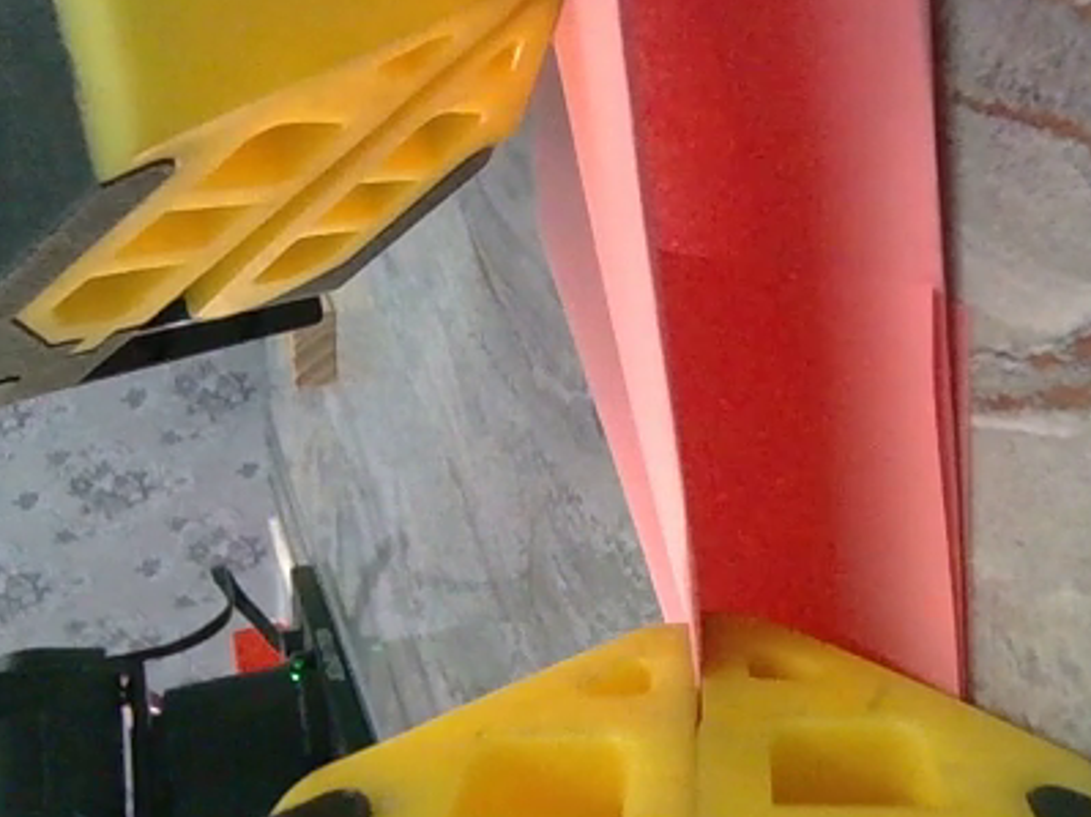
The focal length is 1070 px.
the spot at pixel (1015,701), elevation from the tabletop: 0.0 inches
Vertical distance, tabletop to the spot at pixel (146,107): 2.1 inches
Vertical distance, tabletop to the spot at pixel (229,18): 1.8 inches
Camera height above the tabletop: 2.1 inches
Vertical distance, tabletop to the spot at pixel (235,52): 1.8 inches
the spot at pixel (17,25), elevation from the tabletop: 2.4 inches
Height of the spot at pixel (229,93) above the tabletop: 1.9 inches
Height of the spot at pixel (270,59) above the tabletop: 1.7 inches
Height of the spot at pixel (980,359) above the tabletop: 0.0 inches
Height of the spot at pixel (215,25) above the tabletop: 1.9 inches
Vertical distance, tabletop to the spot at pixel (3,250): 2.5 inches
